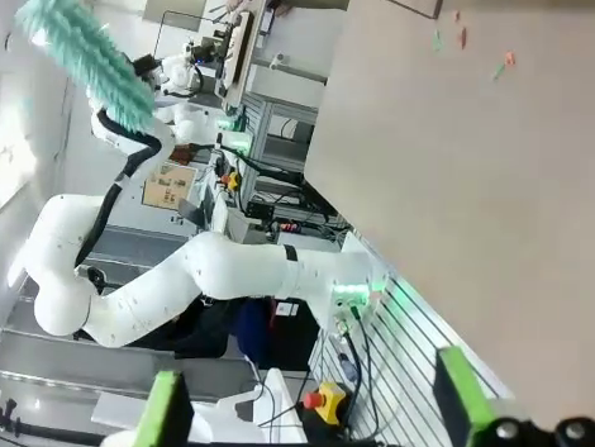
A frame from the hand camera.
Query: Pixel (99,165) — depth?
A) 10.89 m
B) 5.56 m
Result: B
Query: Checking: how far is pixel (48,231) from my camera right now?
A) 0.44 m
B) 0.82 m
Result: B
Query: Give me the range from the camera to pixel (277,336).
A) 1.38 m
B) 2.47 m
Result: B
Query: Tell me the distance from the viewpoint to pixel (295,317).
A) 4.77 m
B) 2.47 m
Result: B
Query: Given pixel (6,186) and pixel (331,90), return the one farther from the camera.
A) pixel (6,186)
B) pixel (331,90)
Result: A
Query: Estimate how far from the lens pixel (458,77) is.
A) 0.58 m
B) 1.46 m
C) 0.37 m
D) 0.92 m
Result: A
